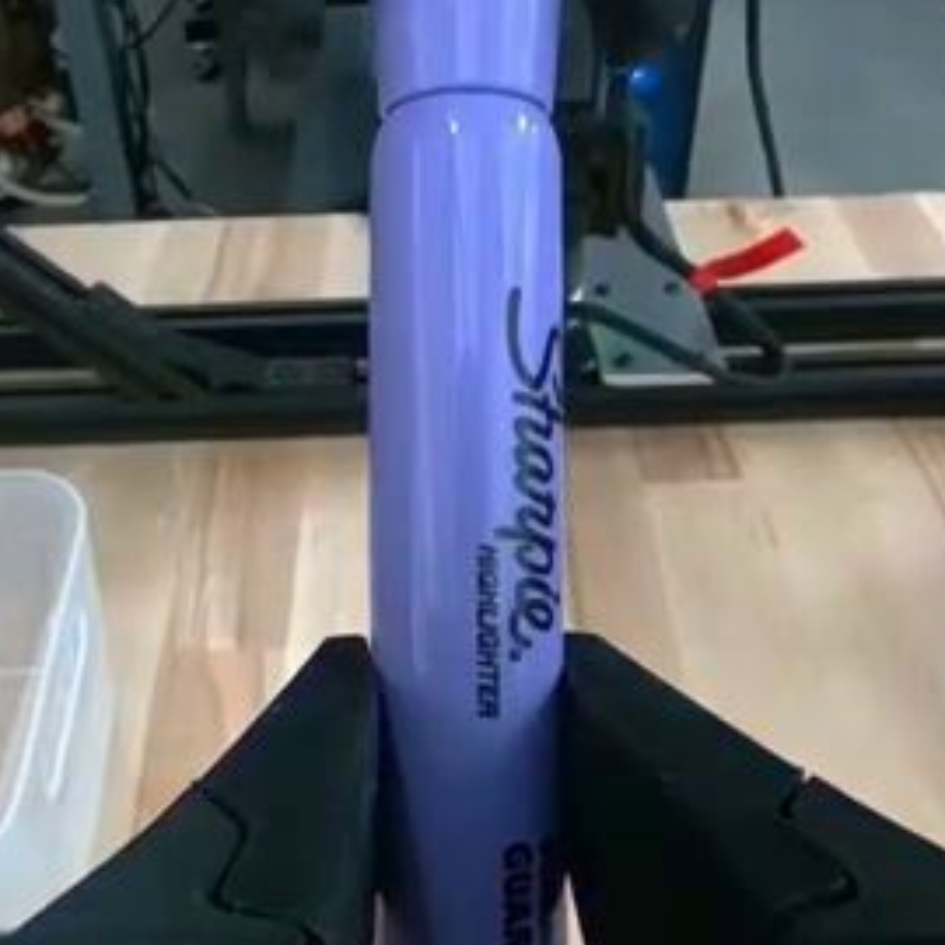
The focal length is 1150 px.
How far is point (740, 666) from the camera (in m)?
0.372
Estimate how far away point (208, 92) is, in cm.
267.4
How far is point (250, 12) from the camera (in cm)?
9.7
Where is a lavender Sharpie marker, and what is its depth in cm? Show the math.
Pixel: (470, 516)
Edge pixels: (372, 511), (564, 510)
Size in pixels = sqrt((564 - 372)^2 + (511 - 510)^2) = 192 px
Physical size ≈ 1.6 cm
Depth = focal length * physical size / size in pixels = 1150 * 1.6 / 192 = 9.6 cm
